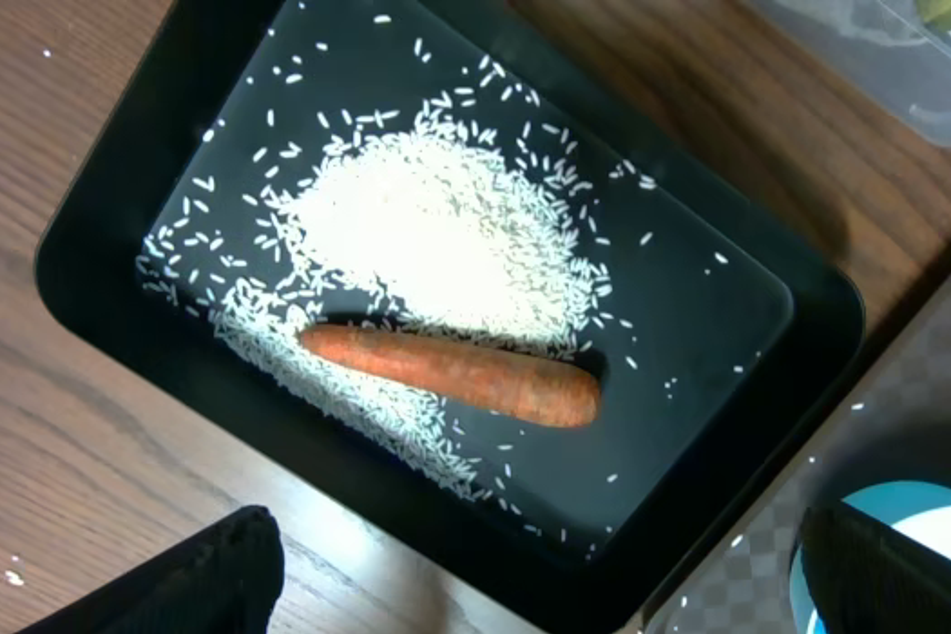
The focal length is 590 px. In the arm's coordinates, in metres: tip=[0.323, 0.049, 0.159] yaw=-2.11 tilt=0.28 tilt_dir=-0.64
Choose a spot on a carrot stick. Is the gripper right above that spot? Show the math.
Carrot stick: at (538, 390)
Where the gripper would land: (524, 337)
Error right in the picture: about 0.006 m
Error up in the picture: about -0.017 m
Picture right, in the arm's axes = (cos(yaw), sin(yaw)) = (cos(-2.11), sin(-2.11)) = (-0.513, -0.858)
Picture up, in the arm's axes = (-sin(yaw), cos(yaw)) = (0.858, -0.513)
Move = error right * picture right + error up * picture up = 0.006 * (-0.513, -0.858) + (-0.017) * (0.858, -0.513) = (-0.018, 0.004) m
Target = tip + move = (0.323, 0.049) + (-0.018, 0.004) = (0.305, 0.053) m
Distance to move = sqrt((-0.018)^2 + 0.004^2) = 0.018 m
Lined up (within 0.02 m)? 0.018 < 0.02, so yes
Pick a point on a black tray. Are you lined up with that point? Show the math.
Black tray: at (736, 419)
Where the gripper would land: (524, 337)
Error right in the picture: about 0.093 m
Error up in the picture: about -0.035 m
Picture right, in the arm's axes = (cos(yaw), sin(yaw)) = (cos(-2.11), sin(-2.11)) = (-0.513, -0.858)
Picture up, in the arm's axes = (-sin(yaw), cos(yaw)) = (0.858, -0.513)
Move = error right * picture right + error up * picture up = 0.093 * (-0.513, -0.858) + (-0.035) * (0.858, -0.513) = (-0.078, -0.062) m
Target = tip + move = (0.323, 0.049) + (-0.078, -0.062) = (0.245, -0.013) m
Distance to move = sqrt((-0.078)^2 + (-0.062)^2) = 0.100 m
Lined up (within 0.02 m)? 0.100 >= 0.02, so no
